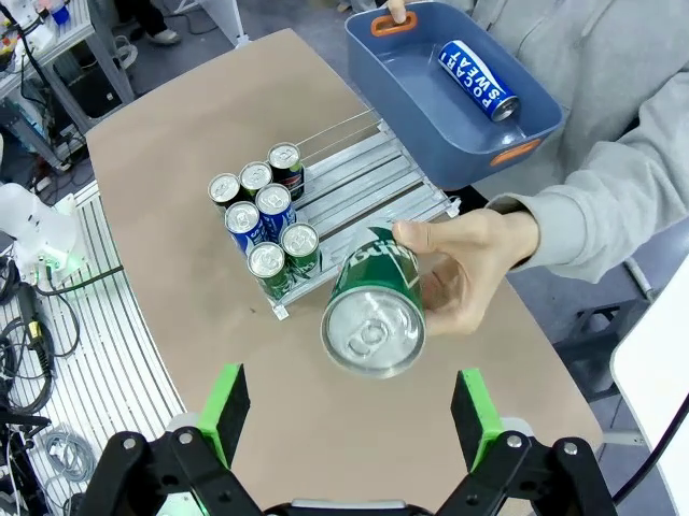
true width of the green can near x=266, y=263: 0.045 m
